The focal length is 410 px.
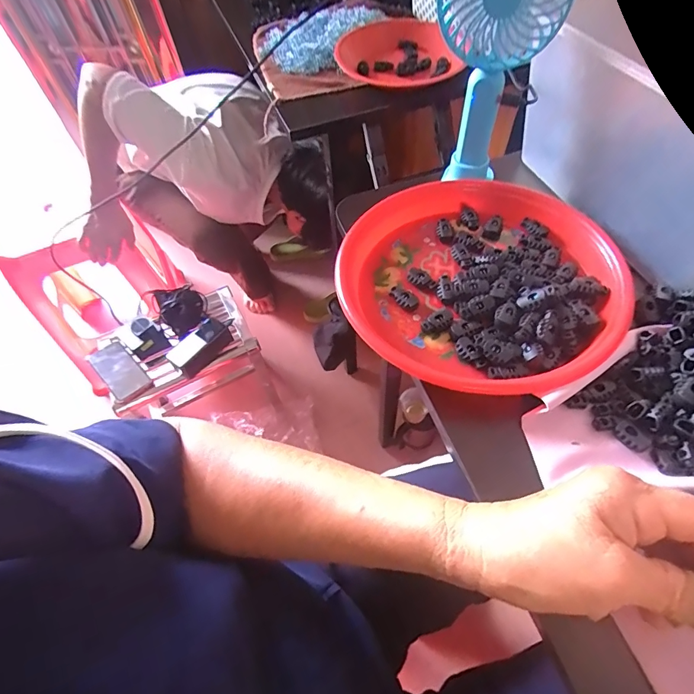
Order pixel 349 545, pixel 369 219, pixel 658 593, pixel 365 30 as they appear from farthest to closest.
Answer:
1. pixel 365 30
2. pixel 369 219
3. pixel 349 545
4. pixel 658 593

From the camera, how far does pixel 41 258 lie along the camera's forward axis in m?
0.923

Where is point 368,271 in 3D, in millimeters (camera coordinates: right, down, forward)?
(20, -72, 394)

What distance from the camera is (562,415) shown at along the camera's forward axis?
29.8 cm

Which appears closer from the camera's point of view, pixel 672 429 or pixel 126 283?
pixel 672 429

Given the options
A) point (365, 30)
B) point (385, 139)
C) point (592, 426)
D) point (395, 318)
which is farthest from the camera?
point (385, 139)

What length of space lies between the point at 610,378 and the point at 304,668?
0.923 ft

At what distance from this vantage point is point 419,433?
3.100 ft

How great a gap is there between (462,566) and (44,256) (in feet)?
3.498

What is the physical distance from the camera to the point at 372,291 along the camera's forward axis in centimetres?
38.0

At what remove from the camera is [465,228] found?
0.409 meters

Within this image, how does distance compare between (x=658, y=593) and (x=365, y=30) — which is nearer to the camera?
(x=658, y=593)

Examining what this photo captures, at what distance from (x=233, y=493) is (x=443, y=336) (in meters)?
0.201

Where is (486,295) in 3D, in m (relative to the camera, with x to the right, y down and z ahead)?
(0.116, -0.043, 0.343)

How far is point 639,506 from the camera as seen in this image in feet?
0.639

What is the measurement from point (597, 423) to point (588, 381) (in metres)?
0.030

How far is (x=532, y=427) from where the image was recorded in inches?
11.54

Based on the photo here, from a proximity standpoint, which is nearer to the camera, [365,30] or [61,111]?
[365,30]

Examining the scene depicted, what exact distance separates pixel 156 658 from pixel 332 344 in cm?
81.6

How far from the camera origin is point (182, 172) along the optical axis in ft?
2.646

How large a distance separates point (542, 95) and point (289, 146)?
54.1 centimetres

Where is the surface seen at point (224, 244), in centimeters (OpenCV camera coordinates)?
(-34.3, -28.6, 115.3)

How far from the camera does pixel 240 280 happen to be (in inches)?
49.85
